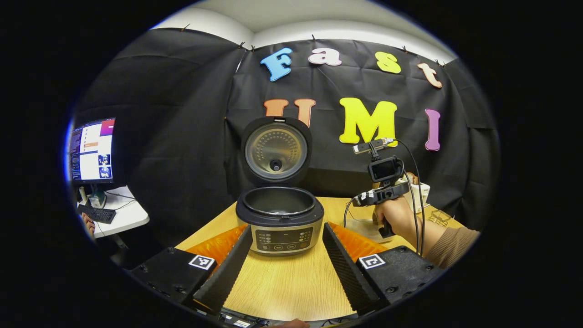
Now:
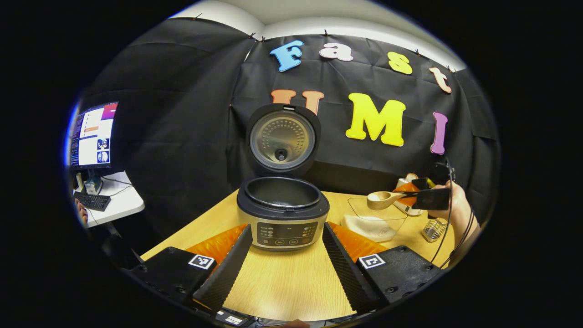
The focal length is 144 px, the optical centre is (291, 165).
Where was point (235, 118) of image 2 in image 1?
[230, 130]
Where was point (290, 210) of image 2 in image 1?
[286, 217]
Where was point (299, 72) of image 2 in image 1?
[289, 80]
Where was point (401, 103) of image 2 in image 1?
[391, 103]
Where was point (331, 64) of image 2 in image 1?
[321, 70]
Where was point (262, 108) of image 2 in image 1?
[255, 121]
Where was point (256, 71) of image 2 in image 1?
[248, 82]
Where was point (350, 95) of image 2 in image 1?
[341, 100]
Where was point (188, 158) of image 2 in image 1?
[188, 171]
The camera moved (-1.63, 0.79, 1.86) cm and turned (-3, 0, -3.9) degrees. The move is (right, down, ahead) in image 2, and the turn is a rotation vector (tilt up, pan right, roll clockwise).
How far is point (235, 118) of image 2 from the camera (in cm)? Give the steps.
Match in image 1: (230, 130)
Lens distortion: too large to triangulate
Depth by eye ≈ 81.9 cm
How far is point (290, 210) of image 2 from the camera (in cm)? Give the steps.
Match in image 1: (286, 217)
Lens distortion: too large to triangulate
Depth by eye ≈ 25.8 cm
